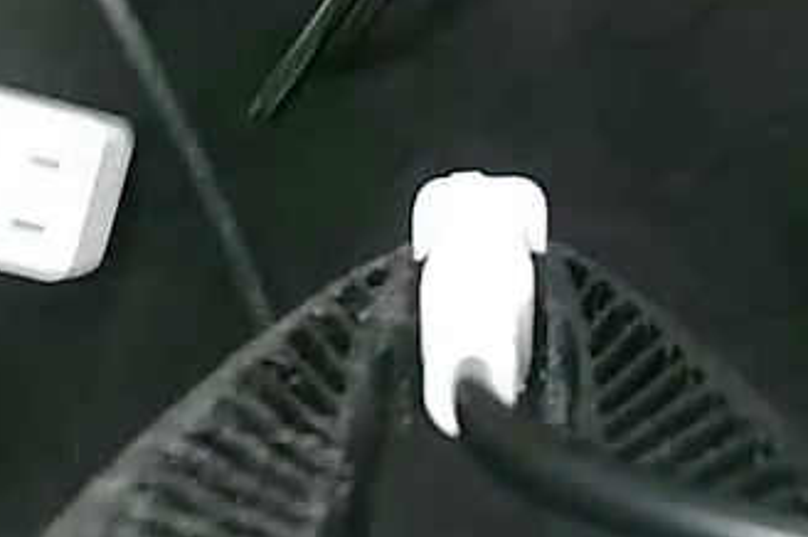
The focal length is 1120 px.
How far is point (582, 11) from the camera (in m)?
0.22
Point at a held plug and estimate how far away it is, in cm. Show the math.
Position in the image: (471, 346)
Opposite edges: (420, 304), (535, 304)
Size in pixels = 535 - 420 = 115 px
Physical size: about 1.3 cm
Depth = focal length * physical size / size in pixels = 1120 * 1.3 / 115 = 12.7 cm
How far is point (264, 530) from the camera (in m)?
0.09
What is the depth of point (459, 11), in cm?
21.8
